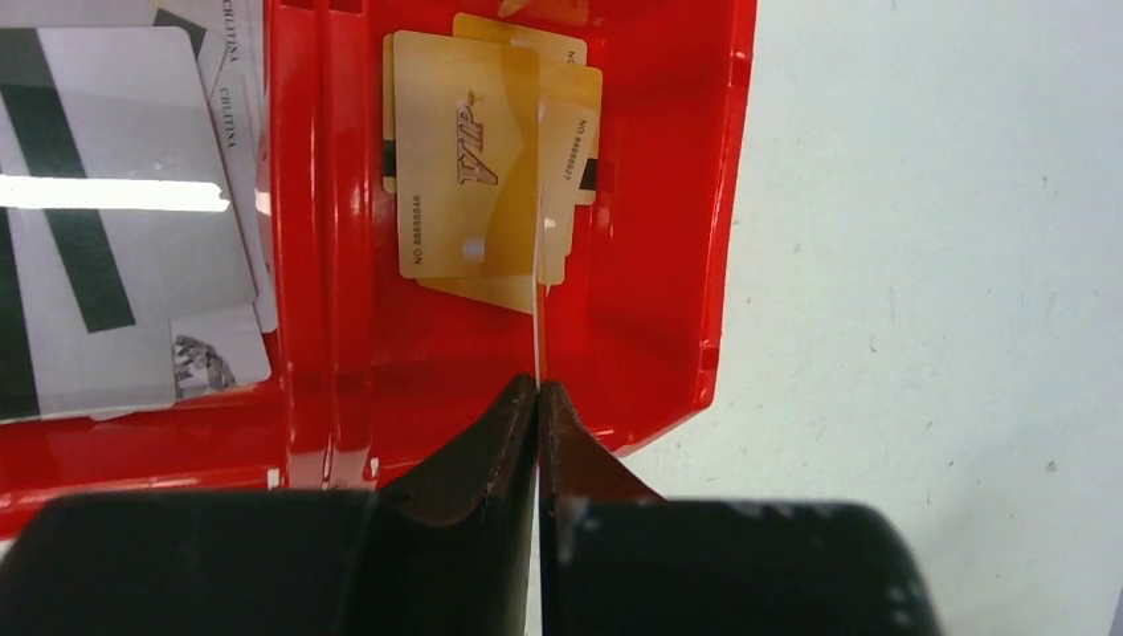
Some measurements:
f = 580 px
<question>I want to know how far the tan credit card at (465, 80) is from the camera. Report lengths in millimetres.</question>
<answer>204</answer>
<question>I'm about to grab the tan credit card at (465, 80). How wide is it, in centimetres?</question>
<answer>5.3</answer>
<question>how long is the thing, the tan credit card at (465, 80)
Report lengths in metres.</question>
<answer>0.084</answer>
